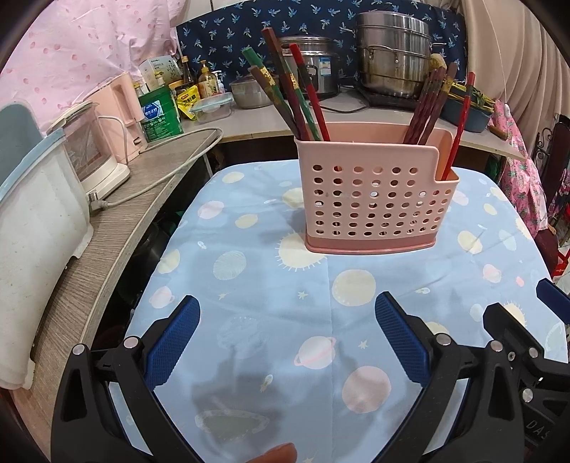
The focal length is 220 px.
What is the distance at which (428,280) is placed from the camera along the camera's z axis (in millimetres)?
218

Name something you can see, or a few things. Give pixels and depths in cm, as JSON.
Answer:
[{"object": "pink perforated utensil holder", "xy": [370, 200], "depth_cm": 21.0}]

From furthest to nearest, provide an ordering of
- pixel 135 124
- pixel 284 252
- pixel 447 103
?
1. pixel 447 103
2. pixel 135 124
3. pixel 284 252

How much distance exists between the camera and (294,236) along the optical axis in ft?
0.981

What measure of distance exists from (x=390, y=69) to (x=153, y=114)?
2.440 ft

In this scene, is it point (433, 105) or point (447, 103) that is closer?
point (433, 105)

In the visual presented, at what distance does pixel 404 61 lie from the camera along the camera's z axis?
0.457m

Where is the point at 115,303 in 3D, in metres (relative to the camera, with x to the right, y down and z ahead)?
(-0.464, 0.199, 0.438)

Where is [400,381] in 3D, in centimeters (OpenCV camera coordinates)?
(11.0, 14.4, 15.1)

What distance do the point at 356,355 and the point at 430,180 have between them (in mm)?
189

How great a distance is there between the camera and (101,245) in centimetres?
24.7

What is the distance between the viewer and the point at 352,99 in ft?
2.290

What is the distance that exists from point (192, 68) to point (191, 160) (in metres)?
0.913

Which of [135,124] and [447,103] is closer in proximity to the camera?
[135,124]

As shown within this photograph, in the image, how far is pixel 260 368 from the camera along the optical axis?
0.601 feet

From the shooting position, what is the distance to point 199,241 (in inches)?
12.37

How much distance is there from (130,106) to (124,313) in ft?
1.703

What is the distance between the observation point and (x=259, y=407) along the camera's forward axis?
155 millimetres
